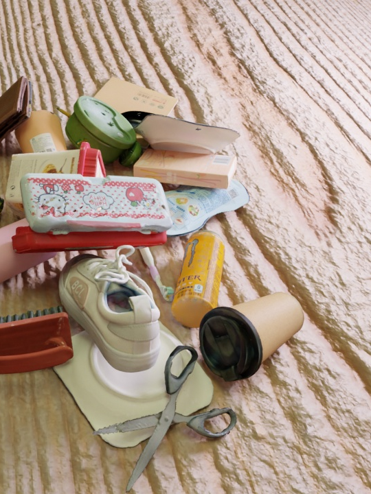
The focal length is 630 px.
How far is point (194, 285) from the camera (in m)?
0.837
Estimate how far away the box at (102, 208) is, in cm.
80.9
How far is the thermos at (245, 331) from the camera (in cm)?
79.7
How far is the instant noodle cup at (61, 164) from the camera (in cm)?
89.9
